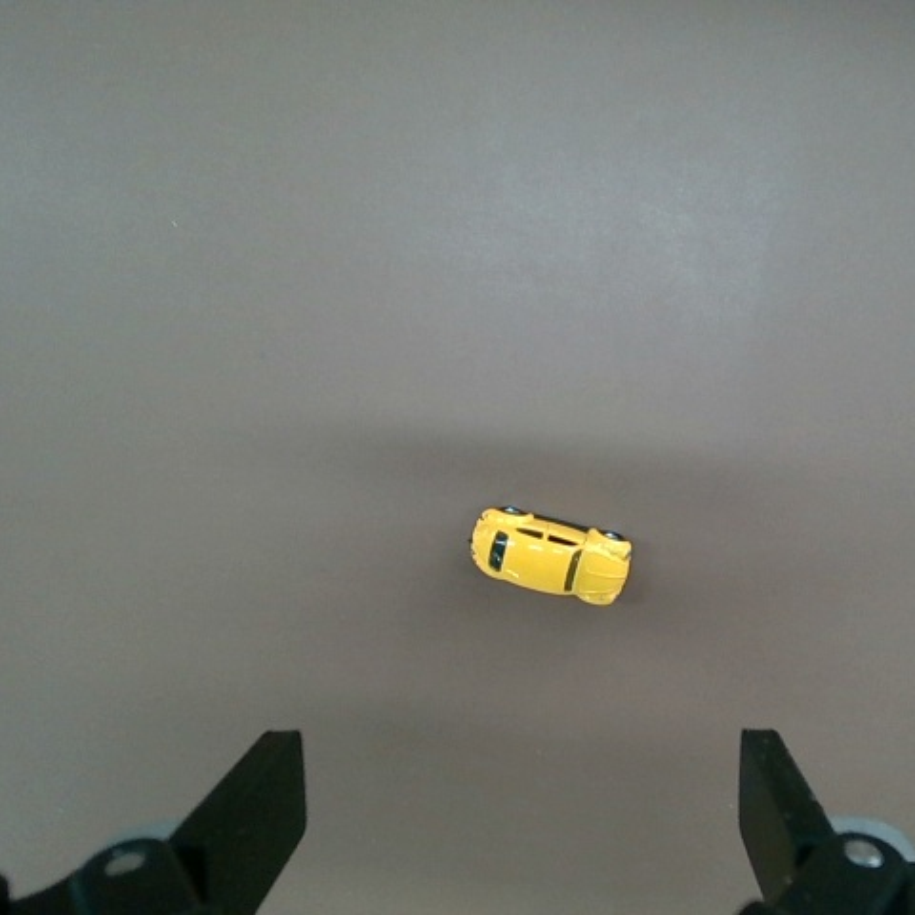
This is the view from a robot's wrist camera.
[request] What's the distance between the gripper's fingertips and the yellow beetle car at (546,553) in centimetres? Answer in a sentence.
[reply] Distance from the claw tips to the yellow beetle car at (546,553) is estimated at 31.0 centimeters.
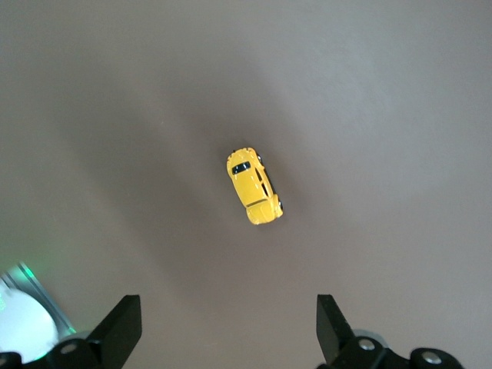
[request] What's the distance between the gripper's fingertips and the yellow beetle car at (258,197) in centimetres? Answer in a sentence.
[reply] Distance from the claw tips to the yellow beetle car at (258,197) is estimated at 22.7 centimeters.
